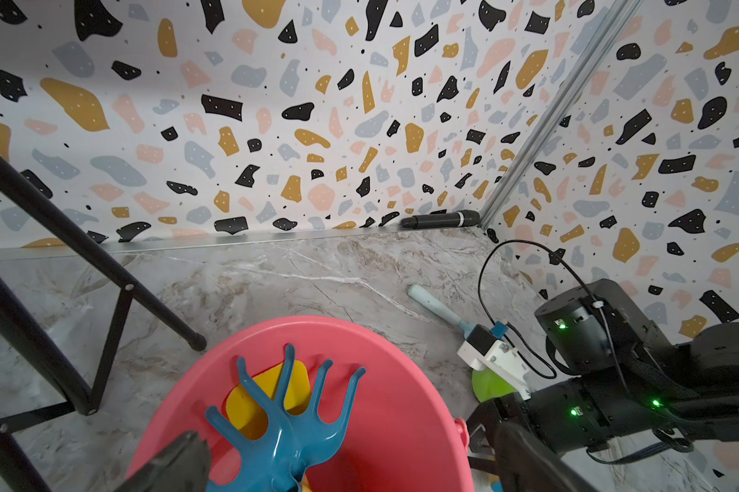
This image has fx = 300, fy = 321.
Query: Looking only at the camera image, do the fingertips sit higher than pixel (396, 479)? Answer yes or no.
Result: Yes.
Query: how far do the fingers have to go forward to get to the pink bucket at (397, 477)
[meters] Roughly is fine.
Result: 0.10 m.
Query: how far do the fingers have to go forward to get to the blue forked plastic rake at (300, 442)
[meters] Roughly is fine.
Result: 0.10 m.
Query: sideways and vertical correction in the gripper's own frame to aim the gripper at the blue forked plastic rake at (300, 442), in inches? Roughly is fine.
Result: 2 in left, 6 in down.
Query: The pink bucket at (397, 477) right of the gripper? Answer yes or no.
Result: Yes.
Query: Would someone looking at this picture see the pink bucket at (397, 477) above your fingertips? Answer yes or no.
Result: No.
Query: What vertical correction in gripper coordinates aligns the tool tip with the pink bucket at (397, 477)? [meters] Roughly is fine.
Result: 0.19 m down.
